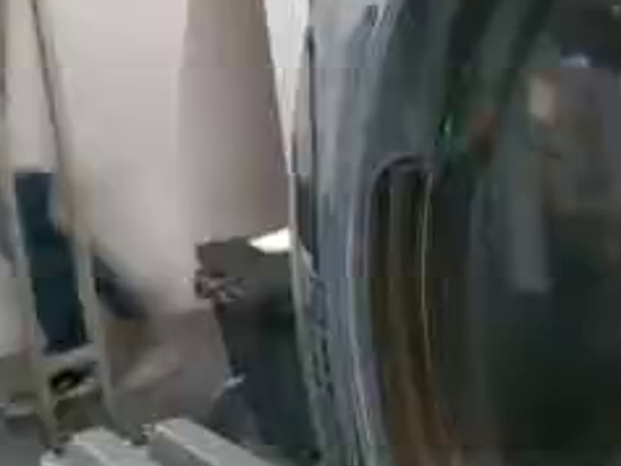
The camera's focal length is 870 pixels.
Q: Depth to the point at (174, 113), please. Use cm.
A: 188.8 cm
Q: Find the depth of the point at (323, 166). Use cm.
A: 41.7 cm
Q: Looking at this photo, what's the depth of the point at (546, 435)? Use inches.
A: 17.1 in
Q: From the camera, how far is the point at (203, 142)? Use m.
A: 3.419 m
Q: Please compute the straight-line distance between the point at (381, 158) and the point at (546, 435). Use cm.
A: 17.0 cm
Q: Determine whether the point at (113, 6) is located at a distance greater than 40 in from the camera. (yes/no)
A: yes
